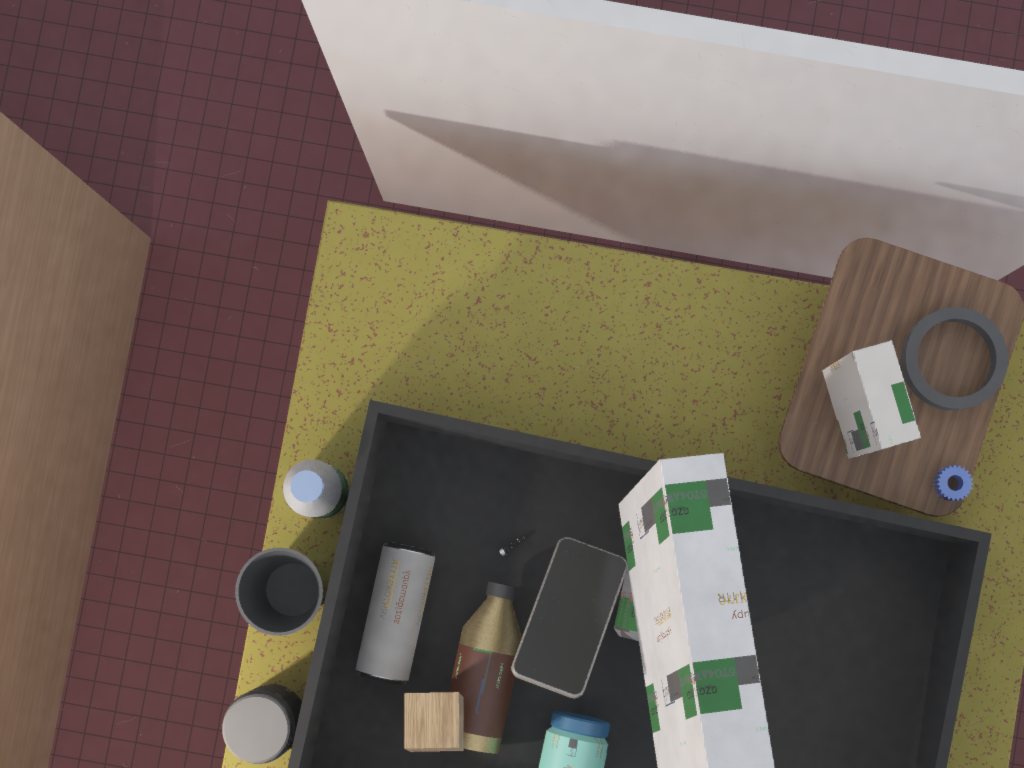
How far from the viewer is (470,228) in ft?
6.318

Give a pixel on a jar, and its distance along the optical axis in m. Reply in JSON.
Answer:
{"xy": [262, 723], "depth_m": 1.768}

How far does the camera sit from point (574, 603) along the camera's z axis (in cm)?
178.4

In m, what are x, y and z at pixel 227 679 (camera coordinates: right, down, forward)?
(-0.376, 0.390, 2.491)

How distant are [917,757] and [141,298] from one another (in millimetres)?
1234

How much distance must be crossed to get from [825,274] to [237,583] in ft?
3.438

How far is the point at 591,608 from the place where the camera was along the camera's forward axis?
5.851 feet

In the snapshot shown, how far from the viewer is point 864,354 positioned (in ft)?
5.458

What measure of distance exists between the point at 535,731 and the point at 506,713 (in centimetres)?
5.0

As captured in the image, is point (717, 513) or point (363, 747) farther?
point (363, 747)

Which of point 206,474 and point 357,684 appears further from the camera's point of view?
point 206,474

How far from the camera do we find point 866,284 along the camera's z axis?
184.5cm

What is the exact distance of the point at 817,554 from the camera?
189.0 cm

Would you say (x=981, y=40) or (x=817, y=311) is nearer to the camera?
(x=817, y=311)

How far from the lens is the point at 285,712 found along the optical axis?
1.770m

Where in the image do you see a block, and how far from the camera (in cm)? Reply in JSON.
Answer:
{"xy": [433, 722], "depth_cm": 176.9}

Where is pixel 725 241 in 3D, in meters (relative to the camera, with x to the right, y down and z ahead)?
(0.272, -0.182, 2.404)

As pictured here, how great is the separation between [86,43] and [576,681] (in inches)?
50.26

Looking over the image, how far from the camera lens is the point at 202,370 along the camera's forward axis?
2529 millimetres
